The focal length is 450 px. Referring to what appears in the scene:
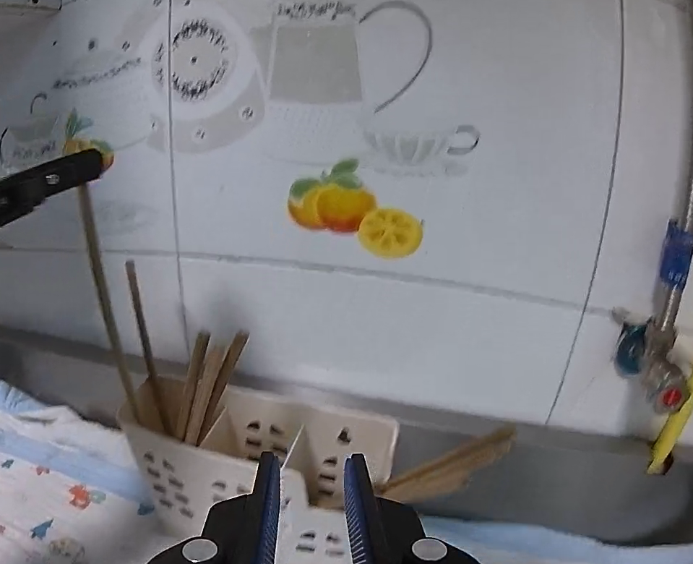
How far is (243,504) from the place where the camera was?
0.289ft

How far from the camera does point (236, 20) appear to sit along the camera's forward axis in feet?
0.930

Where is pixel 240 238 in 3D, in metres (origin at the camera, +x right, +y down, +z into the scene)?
(-0.083, -0.035, 0.346)

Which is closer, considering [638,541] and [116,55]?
[116,55]

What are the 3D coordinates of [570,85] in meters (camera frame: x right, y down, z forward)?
(0.152, -0.138, 0.256)

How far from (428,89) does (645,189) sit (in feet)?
0.555

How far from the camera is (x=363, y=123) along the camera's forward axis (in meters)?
0.297

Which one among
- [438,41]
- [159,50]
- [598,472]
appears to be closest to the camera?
[438,41]

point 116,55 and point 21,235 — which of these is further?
point 21,235

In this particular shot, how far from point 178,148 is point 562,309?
32.1cm

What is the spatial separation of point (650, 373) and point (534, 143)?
6.86 inches

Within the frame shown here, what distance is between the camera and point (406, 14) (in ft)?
0.863

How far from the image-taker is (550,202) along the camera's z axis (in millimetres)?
287

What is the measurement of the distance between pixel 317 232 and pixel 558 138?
189mm

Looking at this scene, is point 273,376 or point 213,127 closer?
point 213,127

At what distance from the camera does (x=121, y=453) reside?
0.394 metres

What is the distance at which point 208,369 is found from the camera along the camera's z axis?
0.224m

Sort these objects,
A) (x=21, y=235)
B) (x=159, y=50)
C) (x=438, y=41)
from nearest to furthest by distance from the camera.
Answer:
(x=438, y=41) → (x=159, y=50) → (x=21, y=235)

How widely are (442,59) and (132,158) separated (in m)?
0.256

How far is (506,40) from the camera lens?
0.838 ft

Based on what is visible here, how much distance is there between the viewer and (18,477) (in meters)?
0.355

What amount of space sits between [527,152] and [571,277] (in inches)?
3.74

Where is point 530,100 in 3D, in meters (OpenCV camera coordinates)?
(0.125, -0.126, 0.267)
